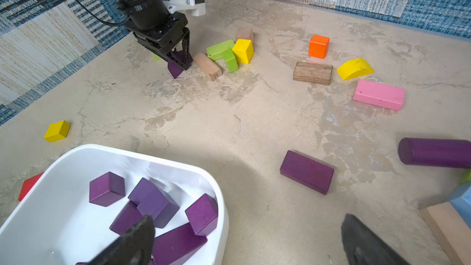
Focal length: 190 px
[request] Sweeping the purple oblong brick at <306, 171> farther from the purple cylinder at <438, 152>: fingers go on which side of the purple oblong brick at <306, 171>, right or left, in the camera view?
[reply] right
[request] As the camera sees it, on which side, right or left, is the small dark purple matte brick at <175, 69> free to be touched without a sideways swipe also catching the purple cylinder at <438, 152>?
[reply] left
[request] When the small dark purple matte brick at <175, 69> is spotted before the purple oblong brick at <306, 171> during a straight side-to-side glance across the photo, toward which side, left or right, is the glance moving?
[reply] right
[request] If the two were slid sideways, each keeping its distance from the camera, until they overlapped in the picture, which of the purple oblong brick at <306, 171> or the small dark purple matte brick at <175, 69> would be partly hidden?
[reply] the small dark purple matte brick
